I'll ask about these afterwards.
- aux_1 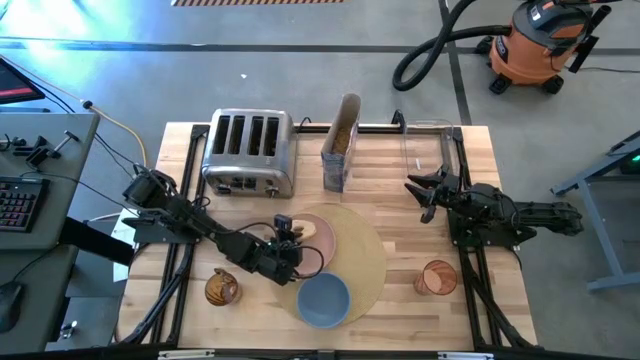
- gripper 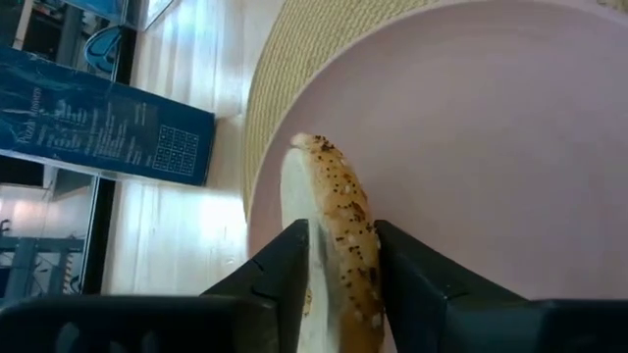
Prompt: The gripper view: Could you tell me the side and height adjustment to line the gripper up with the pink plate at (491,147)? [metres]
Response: Right 0.065 m, up 0.022 m

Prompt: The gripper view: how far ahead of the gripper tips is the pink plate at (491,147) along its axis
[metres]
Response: 0.036 m

